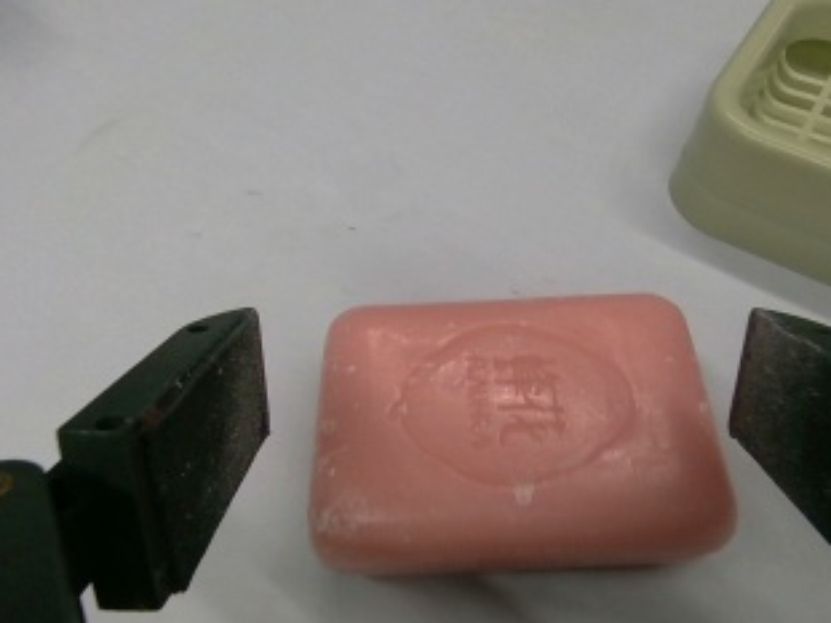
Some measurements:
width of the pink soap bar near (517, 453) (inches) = 2
